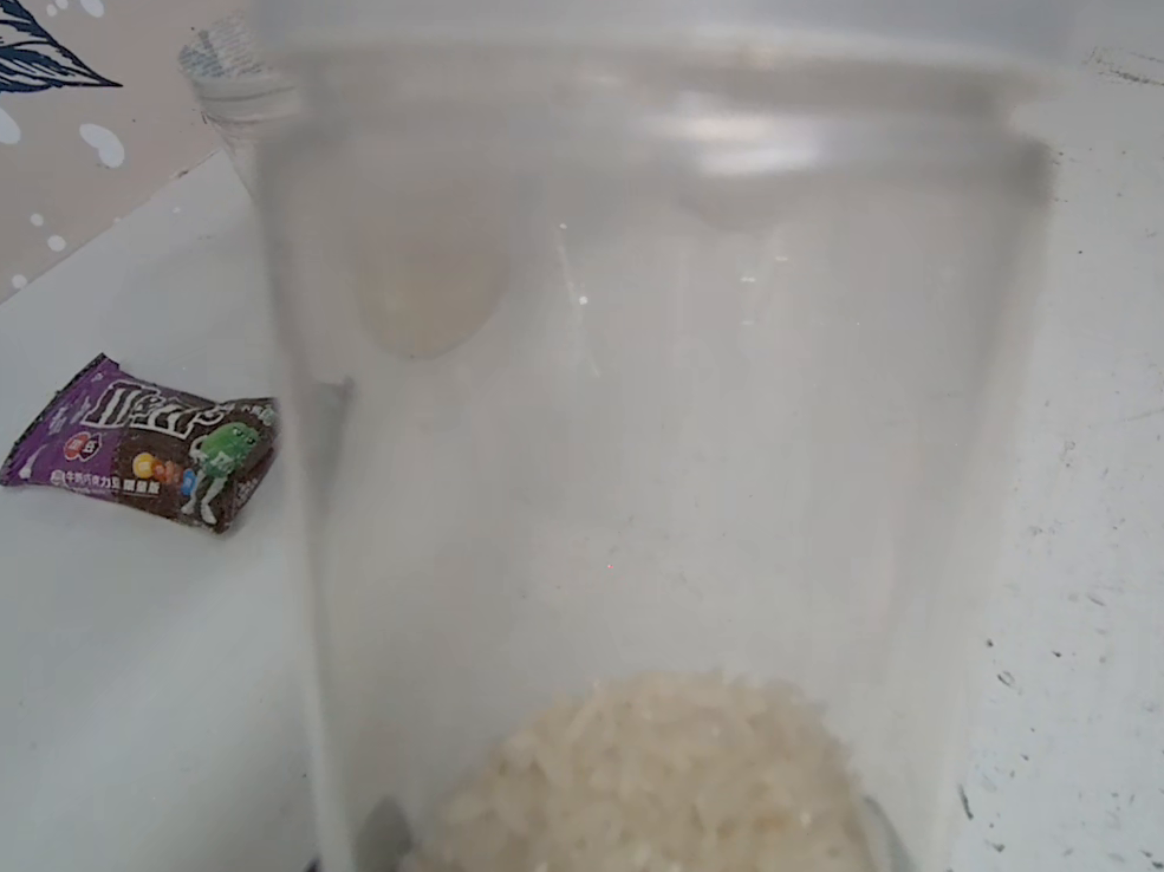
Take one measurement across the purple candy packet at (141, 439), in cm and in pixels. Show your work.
Actual size ≈ 4.6 cm
Opposite edges: (127, 504), (154, 383)
Size in the image = √((154 - 127)² + (504 - 383)²) = 124 px
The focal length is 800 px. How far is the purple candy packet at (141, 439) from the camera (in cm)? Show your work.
Distance from the camera = focal length · actual size / size in the image = 800 · 4.6 / 124 = 29.7 cm
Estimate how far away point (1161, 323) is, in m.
0.280
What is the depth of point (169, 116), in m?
0.521
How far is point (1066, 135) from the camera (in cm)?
36.1
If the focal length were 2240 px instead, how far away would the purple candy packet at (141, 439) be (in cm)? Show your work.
Distance from the camera = focal length · actual size / size in the image = 2240 · 4.6 / 124 = 83.1 cm
